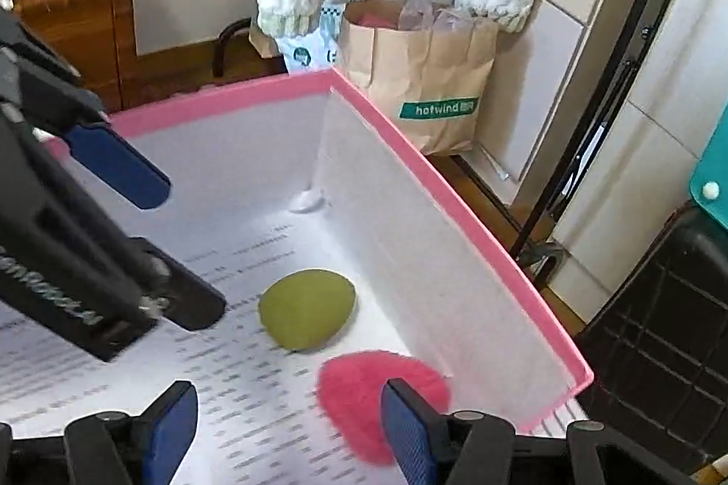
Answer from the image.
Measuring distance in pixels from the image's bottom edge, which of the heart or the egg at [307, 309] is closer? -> the heart
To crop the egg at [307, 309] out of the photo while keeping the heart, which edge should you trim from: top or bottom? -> top
